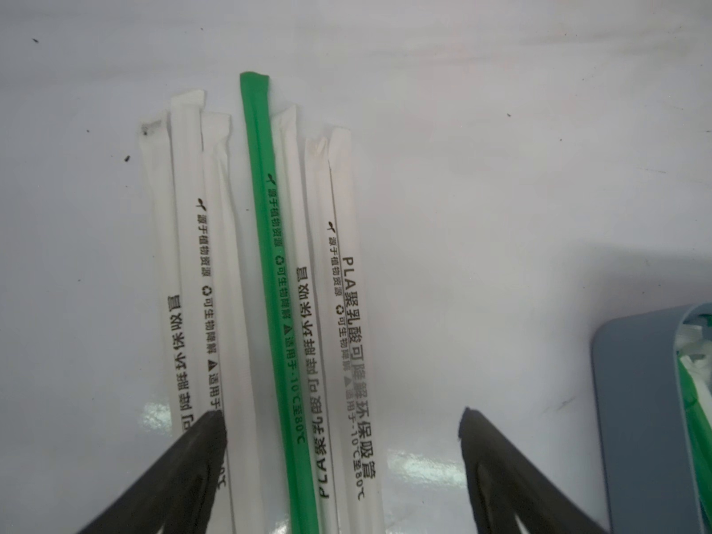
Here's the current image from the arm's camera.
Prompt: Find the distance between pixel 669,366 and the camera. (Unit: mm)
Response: 127 millimeters.

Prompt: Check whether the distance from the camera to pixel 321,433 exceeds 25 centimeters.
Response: No.

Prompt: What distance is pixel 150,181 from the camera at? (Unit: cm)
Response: 13.4 centimeters.

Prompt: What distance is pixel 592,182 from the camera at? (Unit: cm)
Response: 18.6 centimeters.

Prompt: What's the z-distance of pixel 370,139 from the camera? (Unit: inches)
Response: 6.3 inches.

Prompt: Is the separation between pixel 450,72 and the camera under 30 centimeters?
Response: Yes.

